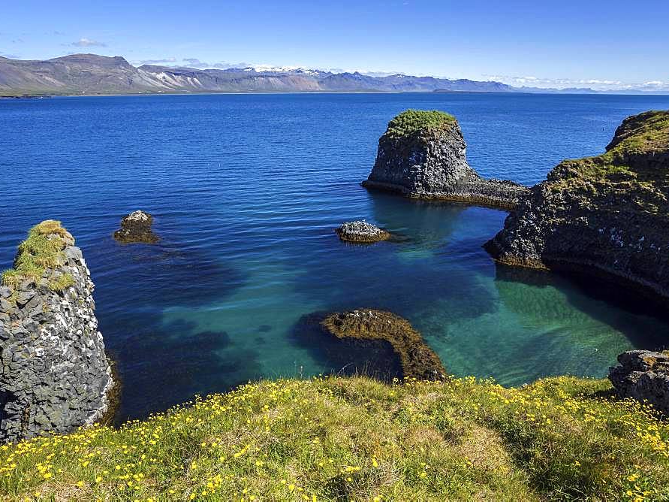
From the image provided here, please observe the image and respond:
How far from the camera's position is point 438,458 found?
12.5m

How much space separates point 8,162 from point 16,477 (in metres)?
89.0

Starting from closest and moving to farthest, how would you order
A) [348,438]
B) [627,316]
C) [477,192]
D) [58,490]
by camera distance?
[58,490]
[348,438]
[627,316]
[477,192]

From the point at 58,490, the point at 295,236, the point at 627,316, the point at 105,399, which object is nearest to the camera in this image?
the point at 58,490

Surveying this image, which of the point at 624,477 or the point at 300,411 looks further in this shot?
the point at 300,411

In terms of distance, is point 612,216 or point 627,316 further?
point 612,216

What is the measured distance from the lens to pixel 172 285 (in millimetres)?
35020

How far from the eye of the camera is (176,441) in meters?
13.3

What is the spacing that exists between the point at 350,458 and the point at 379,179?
203ft

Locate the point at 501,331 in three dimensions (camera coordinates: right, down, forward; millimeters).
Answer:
(12376, 5908, 30323)

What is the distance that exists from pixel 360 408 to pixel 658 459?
9370mm

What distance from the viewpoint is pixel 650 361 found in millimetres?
19060

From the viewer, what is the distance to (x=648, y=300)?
1349 inches

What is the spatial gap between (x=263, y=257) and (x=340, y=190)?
2970cm

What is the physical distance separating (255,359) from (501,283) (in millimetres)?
23598

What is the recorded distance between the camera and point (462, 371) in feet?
84.4

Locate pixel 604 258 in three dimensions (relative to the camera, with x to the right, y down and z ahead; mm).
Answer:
(25230, 664, 38303)

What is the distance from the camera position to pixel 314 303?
3319 centimetres

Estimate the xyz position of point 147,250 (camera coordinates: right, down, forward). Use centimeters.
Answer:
(-1881, -4, 4127)

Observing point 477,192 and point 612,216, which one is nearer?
point 612,216

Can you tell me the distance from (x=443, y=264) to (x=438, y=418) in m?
27.6

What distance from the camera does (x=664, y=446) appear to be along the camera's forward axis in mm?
12165

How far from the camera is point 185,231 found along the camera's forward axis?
47.3 meters
